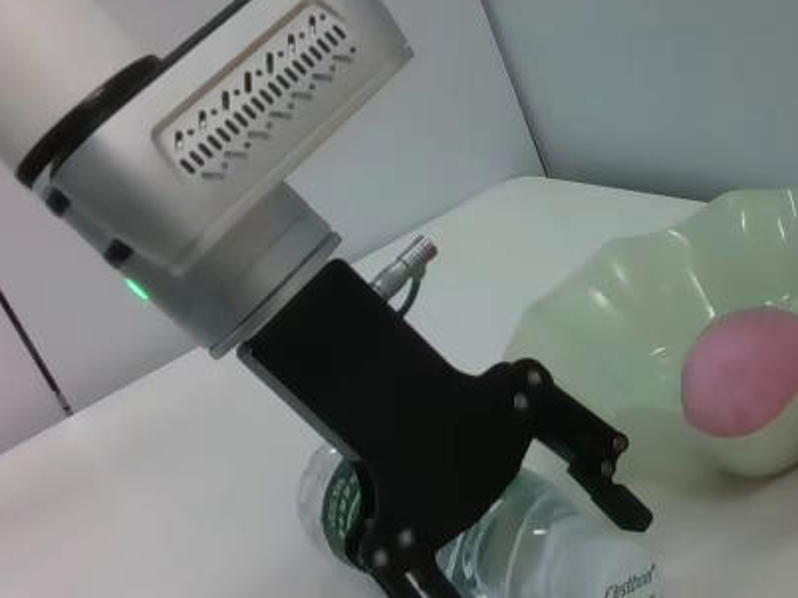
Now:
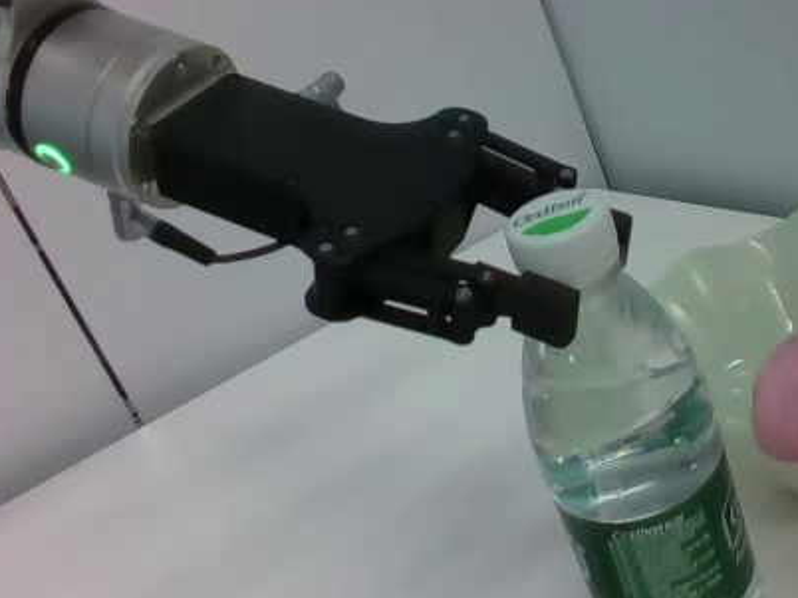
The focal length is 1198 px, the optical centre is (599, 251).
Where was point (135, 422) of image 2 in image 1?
[66, 412]
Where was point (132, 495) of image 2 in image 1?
[59, 485]
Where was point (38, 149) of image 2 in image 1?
moved
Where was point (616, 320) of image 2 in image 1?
moved
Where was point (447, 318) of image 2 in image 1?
moved
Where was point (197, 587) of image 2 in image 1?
[127, 575]
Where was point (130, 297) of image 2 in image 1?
[56, 285]
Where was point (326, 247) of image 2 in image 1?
moved
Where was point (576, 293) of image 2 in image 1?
moved
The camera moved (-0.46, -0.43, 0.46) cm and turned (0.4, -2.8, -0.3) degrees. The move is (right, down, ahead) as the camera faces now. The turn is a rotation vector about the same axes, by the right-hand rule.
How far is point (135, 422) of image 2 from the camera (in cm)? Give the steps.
Same point in image 1: (66, 412)
Lens distortion: small
Corrected for the turn = (66, 412) rotated by (-0.4, 2.8, 0.3) degrees = (133, 415)
Parallax in y = 415 - 422 = -7 px, too small to triangulate
Depth by eye ~ 85.2 cm
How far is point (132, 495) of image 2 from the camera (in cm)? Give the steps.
Same point in image 1: (59, 485)
Lens distortion: small
Corrected for the turn = (59, 485) rotated by (-0.4, 2.8, 0.3) degrees = (126, 486)
Parallax in y = 486 - 495 = -9 px, too small to triangulate
Depth by eye ~ 72.8 cm
